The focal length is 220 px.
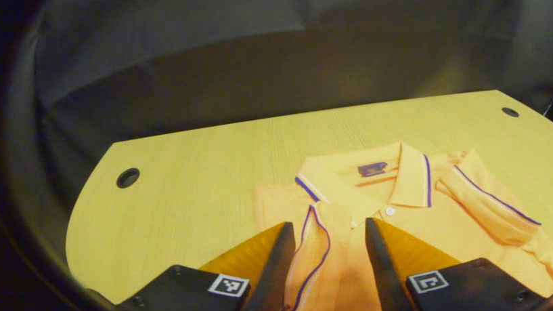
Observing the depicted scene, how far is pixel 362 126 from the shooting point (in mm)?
347

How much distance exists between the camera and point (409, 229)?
0.583ft

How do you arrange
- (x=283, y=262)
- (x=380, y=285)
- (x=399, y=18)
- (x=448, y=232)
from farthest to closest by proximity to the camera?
(x=399, y=18)
(x=448, y=232)
(x=283, y=262)
(x=380, y=285)

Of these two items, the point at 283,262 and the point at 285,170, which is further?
the point at 285,170

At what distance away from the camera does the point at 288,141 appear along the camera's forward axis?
0.349 meters

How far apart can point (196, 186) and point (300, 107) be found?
10.23 inches

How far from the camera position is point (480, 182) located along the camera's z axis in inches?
6.82

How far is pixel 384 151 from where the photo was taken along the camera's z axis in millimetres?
274

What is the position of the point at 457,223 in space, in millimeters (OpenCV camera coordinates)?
(183, 94, 160)

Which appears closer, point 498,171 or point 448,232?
point 448,232

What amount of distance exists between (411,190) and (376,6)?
1.152ft

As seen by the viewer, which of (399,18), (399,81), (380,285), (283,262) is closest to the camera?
(380,285)

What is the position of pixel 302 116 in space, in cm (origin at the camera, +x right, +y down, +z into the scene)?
(4.9, -8.5, 40.3)

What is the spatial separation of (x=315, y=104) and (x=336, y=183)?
8.99 inches

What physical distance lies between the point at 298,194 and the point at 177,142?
0.277m

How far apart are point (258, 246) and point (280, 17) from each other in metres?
0.367

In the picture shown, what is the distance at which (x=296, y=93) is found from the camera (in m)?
0.399

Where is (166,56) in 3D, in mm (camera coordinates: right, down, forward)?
(-230, -202, 346)

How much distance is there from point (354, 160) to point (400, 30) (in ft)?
0.971

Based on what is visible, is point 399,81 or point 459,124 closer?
point 459,124

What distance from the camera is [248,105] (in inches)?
16.43

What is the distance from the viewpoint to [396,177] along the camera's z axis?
0.231m

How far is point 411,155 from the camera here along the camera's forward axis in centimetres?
24.9
